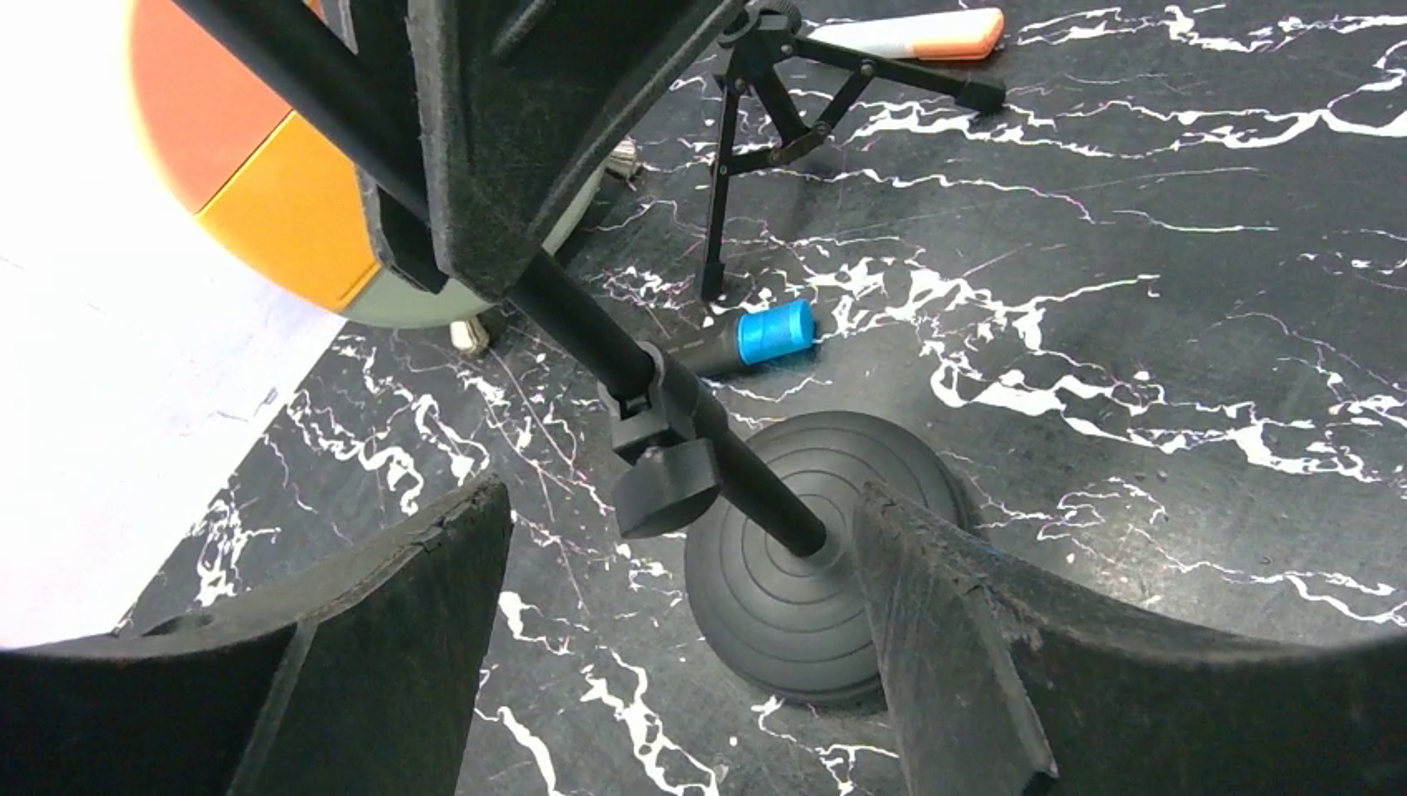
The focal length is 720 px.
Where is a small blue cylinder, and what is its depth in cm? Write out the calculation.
Position in the image: (774, 330)
Edge pixels: (737, 343), (814, 321)
Size in the image = √((814 - 737)² + (343 - 321)²) = 80 px
True size ≈ 3.7 cm
Distance = focal length × true size / size in the image = 720 × 3.7 / 80 = 33.3 cm
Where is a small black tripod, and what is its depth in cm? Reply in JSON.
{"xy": [759, 37], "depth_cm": 32.9}
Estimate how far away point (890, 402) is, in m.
0.301
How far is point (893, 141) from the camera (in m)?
0.373
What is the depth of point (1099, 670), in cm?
6.0
